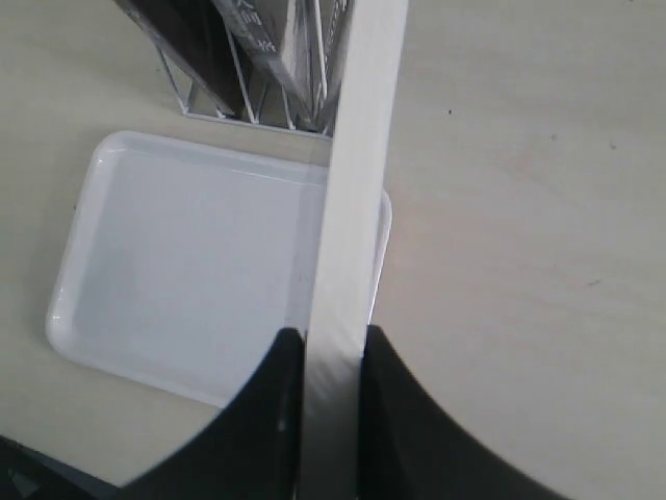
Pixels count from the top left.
Find the tray and give the pixel.
(177, 271)
